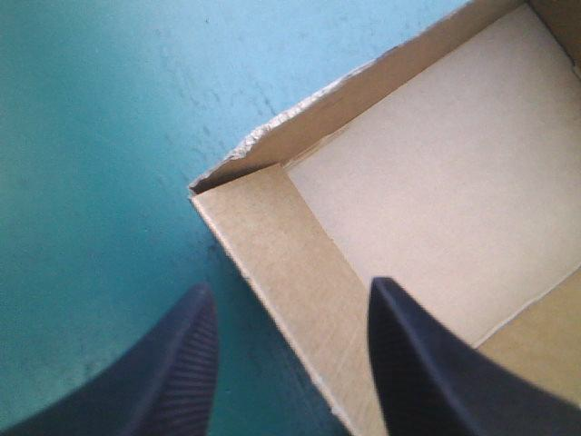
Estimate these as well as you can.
| end effector lateral offset to the box at [427, 172] | 99 mm to the right. |
| forward distance from the gripper tips along the approach axis to the box at [427, 172] | 199 mm. |
